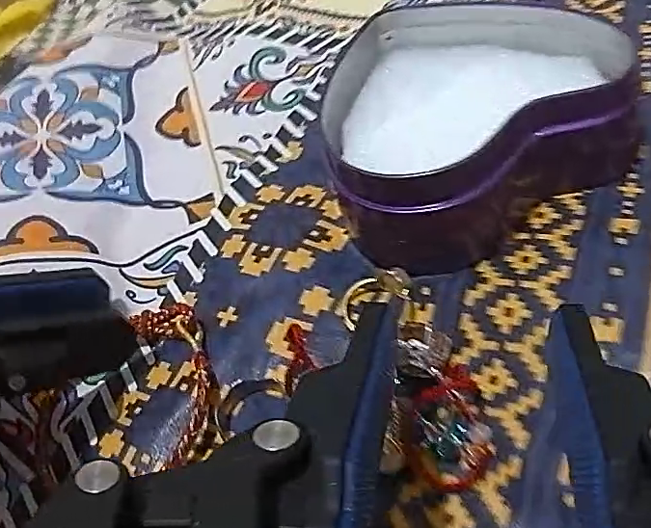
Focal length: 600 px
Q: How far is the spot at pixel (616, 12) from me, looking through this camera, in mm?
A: 209 mm
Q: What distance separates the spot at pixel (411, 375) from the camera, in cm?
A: 13.9 cm
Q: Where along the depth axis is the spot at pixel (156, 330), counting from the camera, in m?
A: 0.176 m
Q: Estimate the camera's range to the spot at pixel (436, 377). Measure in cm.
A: 13.7 cm
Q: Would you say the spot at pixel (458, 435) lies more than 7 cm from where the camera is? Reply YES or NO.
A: YES
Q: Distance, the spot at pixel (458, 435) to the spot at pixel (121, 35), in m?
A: 0.252 m
